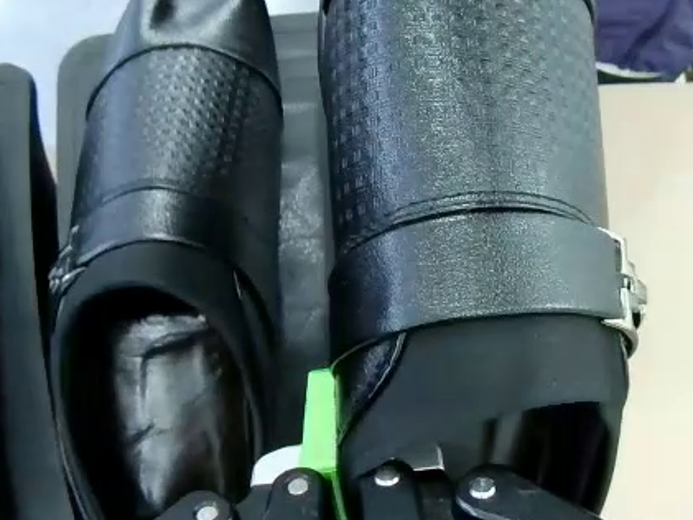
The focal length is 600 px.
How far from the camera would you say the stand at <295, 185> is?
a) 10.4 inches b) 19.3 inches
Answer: a
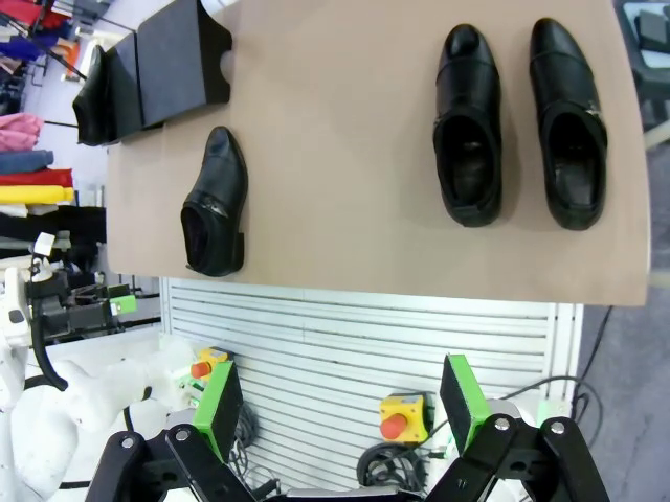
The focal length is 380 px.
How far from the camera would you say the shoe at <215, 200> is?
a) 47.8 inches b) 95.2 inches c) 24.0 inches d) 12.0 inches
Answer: c
